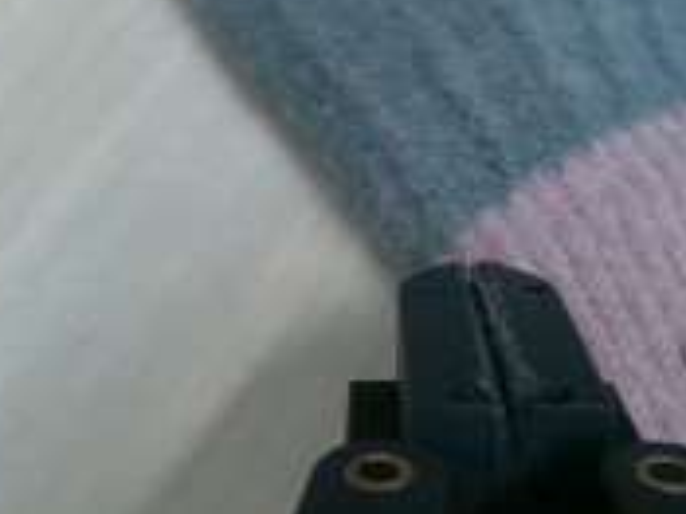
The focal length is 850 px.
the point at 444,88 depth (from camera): 11.8 centimeters.
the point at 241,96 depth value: 12.8 centimeters.
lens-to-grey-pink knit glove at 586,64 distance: 12.7 centimeters.
